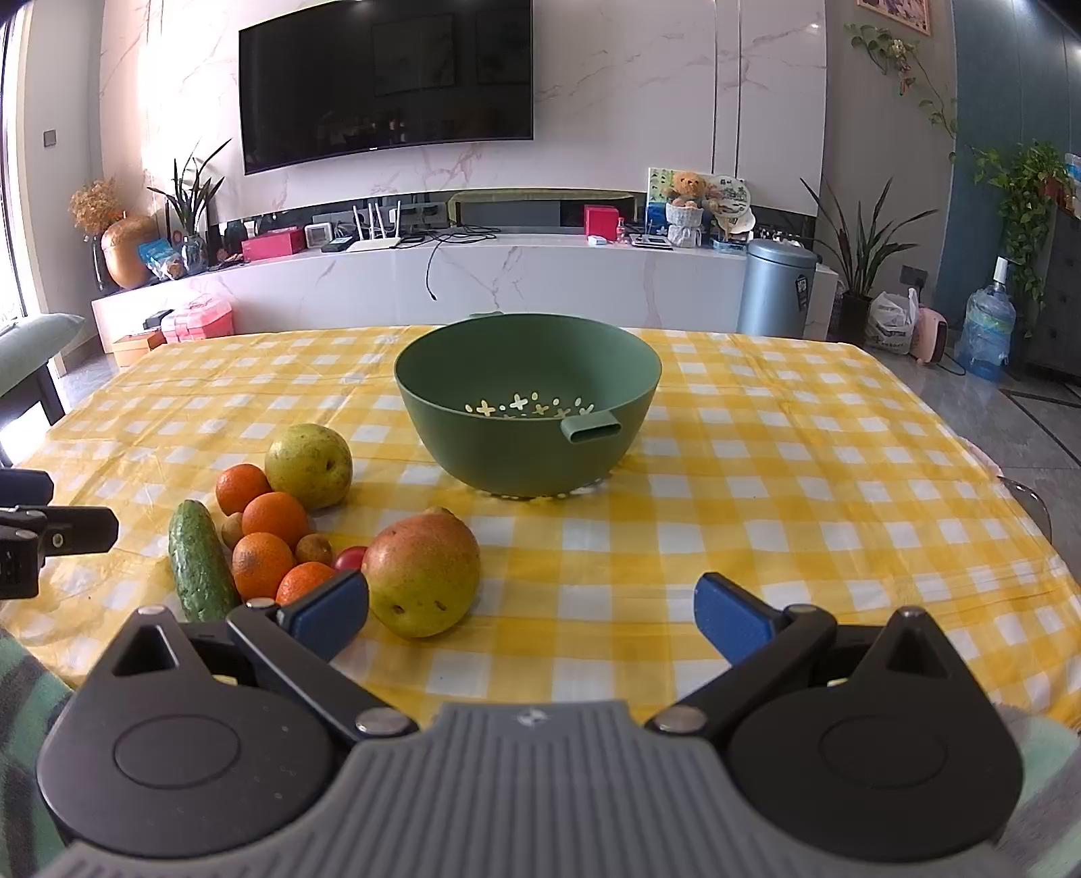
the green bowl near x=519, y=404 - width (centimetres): 15.8
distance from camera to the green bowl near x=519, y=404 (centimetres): 47.0
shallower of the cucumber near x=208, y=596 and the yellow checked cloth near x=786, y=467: cucumber
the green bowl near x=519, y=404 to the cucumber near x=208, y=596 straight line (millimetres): 317
